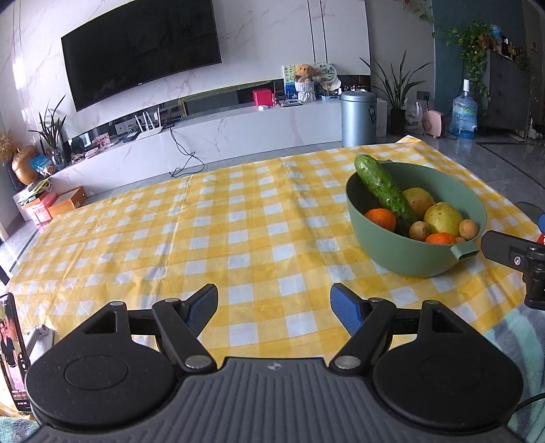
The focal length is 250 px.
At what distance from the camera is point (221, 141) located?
166.1 cm

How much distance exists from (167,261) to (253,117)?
58.41 inches

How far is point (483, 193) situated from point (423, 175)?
0.216 metres

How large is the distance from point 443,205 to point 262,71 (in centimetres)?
179.4

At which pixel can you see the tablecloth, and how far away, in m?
(204,232), 0.405 m

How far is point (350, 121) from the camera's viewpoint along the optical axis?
1522 mm

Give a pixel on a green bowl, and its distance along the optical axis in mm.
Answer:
(409, 259), 240 mm

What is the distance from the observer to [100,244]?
41.4 cm

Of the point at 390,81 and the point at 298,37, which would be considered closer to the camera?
the point at 298,37

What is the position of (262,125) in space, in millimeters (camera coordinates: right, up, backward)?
(-79, 702, -1650)

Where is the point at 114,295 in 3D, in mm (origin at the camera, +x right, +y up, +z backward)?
(-233, -99, -310)

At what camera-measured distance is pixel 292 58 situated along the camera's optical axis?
5.253 ft

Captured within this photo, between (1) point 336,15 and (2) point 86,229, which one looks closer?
(2) point 86,229

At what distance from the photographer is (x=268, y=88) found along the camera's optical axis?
174.8 cm

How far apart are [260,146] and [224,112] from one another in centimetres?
36.8

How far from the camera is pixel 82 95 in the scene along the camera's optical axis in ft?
4.336

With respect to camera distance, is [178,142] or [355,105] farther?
[178,142]

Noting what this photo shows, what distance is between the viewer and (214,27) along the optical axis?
129.1cm

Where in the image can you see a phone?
[12,351]

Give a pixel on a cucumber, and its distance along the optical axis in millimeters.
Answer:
(383,191), 305 millimeters

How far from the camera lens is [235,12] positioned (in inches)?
51.56
